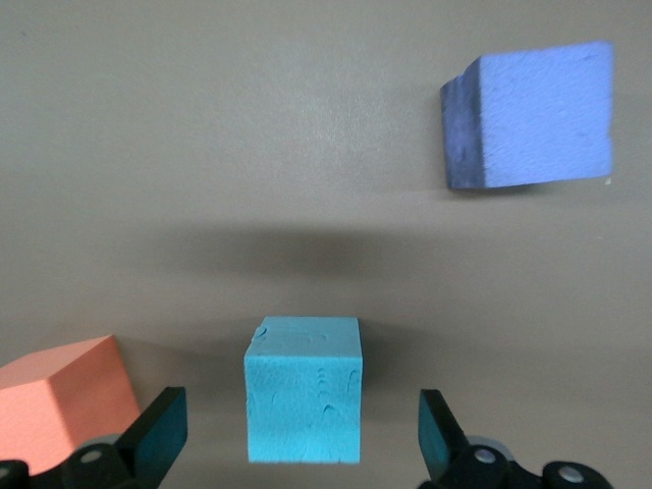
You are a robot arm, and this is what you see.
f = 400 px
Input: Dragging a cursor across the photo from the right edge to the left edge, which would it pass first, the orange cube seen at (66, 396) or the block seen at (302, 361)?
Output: The block.
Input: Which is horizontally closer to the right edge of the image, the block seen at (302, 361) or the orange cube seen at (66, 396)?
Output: The block.
